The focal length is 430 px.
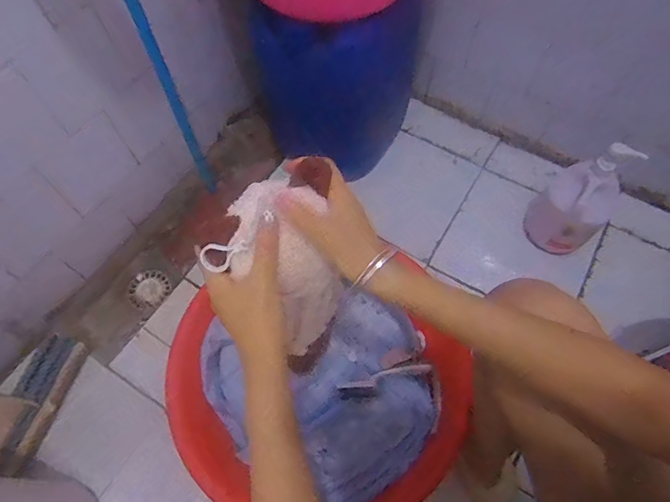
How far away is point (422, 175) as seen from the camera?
105.9 centimetres

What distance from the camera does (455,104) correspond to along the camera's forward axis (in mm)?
1145

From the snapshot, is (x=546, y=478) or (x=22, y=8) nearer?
(x=546, y=478)

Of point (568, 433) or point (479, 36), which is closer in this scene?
point (568, 433)

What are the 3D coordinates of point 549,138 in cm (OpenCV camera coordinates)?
(54.2, -28.4, 109.3)

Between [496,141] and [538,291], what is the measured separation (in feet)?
2.506

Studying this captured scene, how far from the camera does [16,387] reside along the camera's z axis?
2.516ft

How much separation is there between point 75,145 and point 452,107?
886mm

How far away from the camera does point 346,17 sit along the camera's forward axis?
76.5cm

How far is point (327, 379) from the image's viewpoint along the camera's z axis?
2.576 ft

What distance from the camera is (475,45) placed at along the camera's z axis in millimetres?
1001

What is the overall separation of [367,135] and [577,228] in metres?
0.510

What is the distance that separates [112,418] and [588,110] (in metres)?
1.189

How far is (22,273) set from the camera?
79.5 centimetres

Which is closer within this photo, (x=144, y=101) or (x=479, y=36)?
(x=144, y=101)

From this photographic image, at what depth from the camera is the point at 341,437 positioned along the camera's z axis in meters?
0.731

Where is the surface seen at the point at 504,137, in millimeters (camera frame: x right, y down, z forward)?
(453, -303, 1160)

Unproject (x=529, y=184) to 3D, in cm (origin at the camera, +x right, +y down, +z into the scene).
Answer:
(47.8, -16.3, 107.0)

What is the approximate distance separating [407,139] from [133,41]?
630 mm

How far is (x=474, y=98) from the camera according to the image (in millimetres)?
1105

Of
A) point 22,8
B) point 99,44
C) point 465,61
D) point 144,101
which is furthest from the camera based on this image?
point 465,61

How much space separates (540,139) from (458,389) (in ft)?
2.342

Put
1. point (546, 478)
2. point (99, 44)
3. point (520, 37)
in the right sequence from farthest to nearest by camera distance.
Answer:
point (520, 37) → point (99, 44) → point (546, 478)
